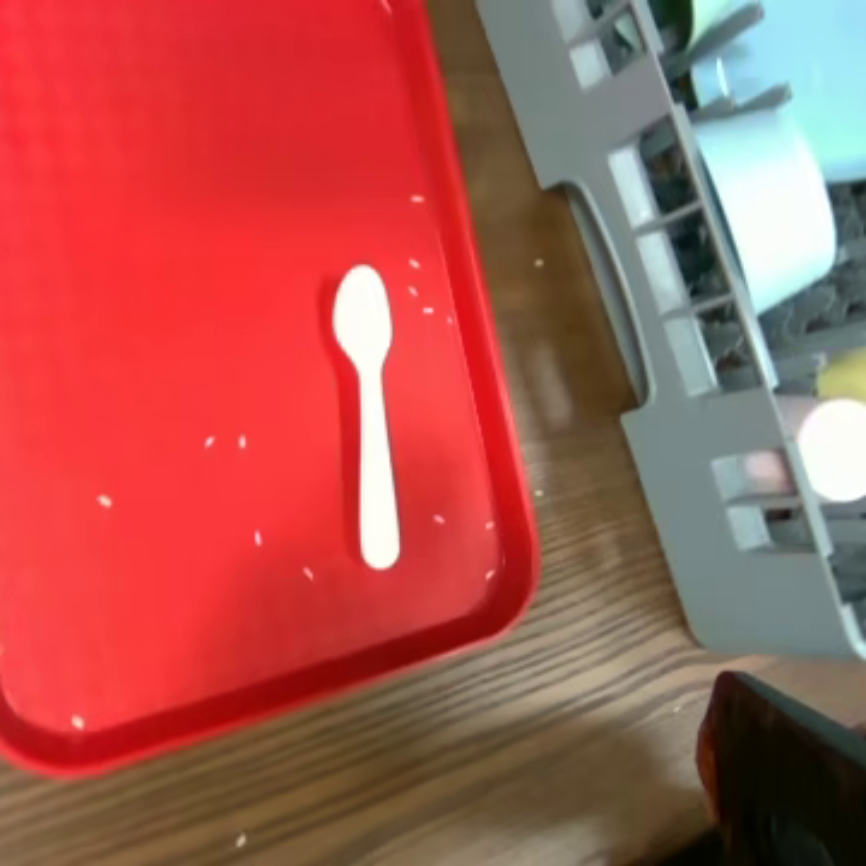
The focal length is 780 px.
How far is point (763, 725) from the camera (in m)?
0.083
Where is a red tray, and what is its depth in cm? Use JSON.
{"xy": [152, 157], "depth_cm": 39.1}
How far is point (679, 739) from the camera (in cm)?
48.9
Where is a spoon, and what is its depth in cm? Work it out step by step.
Location: (362, 309)
Opposite edges: (361, 265), (371, 566)
Span in pixels = √((371 - 361)² + (566 - 265)²) = 301 px
Actual span ≈ 15.9 cm
Depth = focal length · actual span / span in pixels = 780 · 15.9 / 301 = 41.2 cm
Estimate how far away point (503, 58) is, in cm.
48.9
